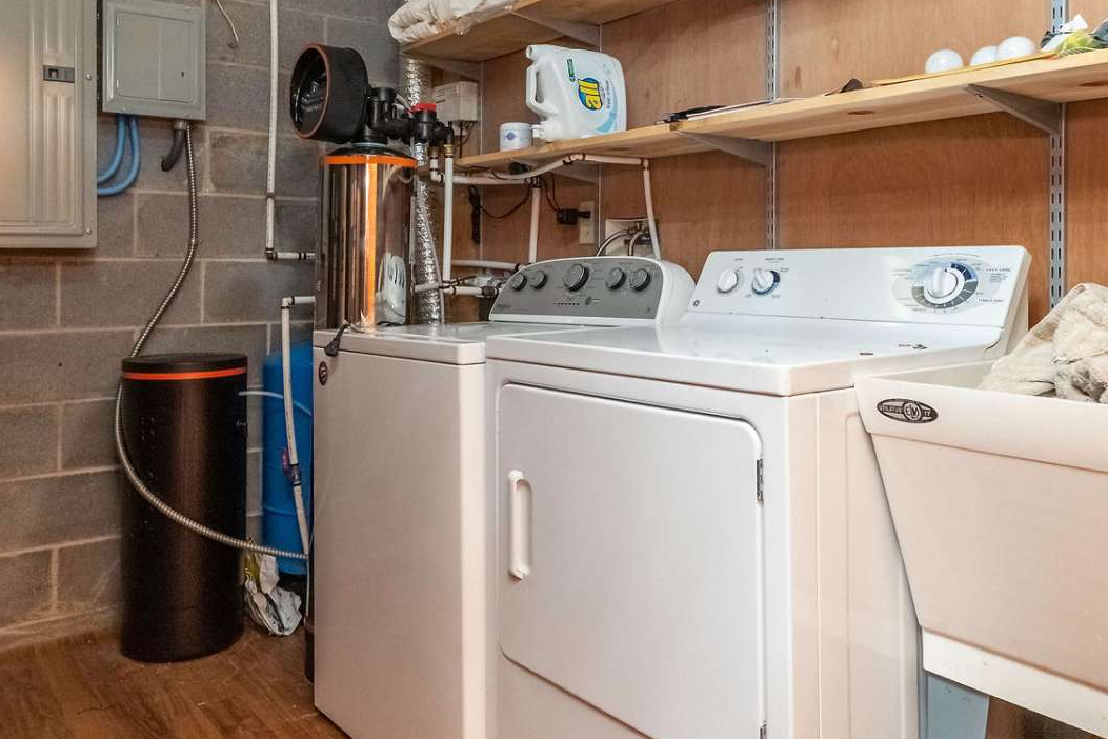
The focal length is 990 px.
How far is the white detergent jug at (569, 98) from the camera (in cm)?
235.7
